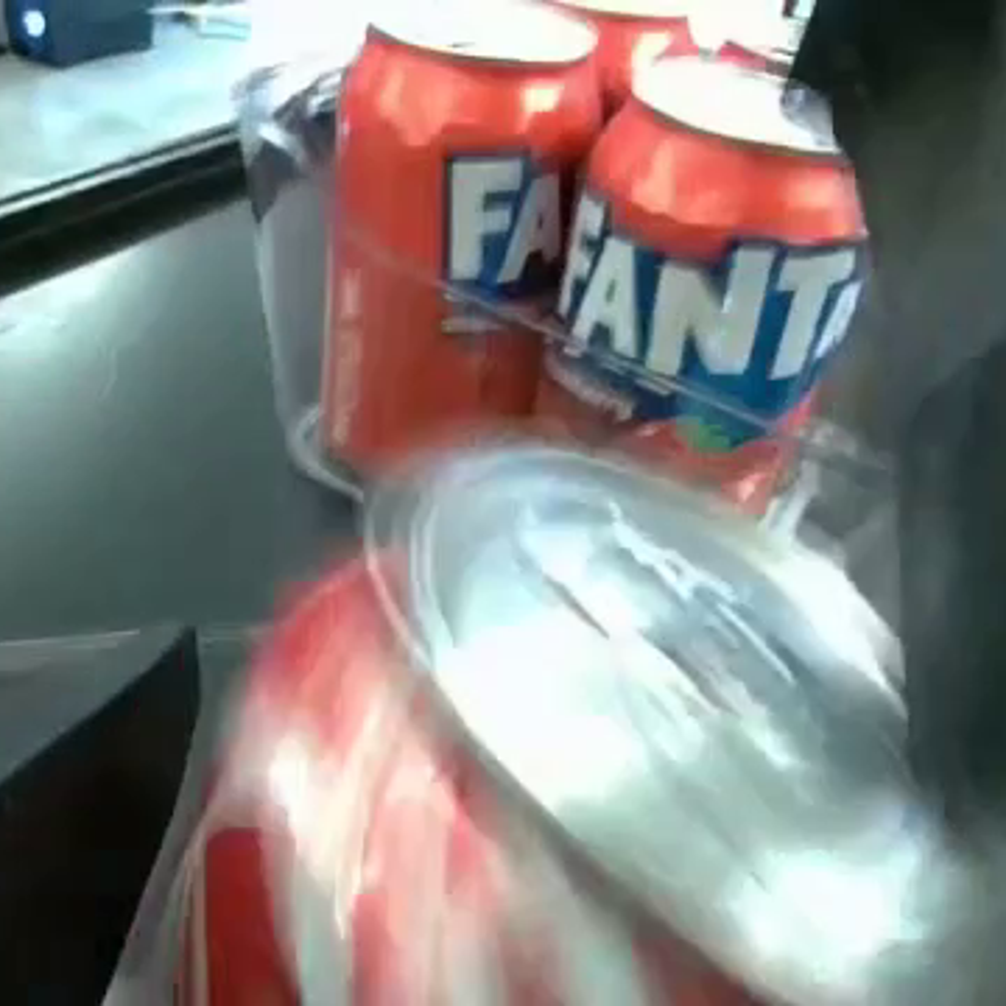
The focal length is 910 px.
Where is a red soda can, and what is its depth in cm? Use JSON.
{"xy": [468, 93], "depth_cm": 19.9}
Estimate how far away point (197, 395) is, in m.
0.312
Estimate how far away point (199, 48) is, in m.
3.135
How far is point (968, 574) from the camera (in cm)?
7.2
